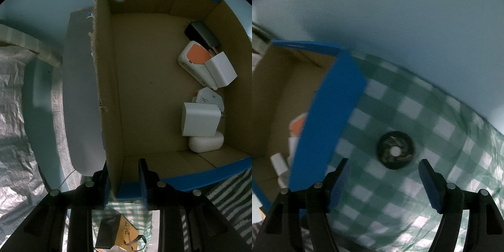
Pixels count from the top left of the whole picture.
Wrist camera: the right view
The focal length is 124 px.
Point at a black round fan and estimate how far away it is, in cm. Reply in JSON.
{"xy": [395, 150], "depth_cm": 17.9}
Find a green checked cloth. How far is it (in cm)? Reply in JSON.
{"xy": [439, 124], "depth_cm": 20.0}
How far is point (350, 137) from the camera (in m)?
0.21
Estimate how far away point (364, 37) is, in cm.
15.6
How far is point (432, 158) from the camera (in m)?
0.20
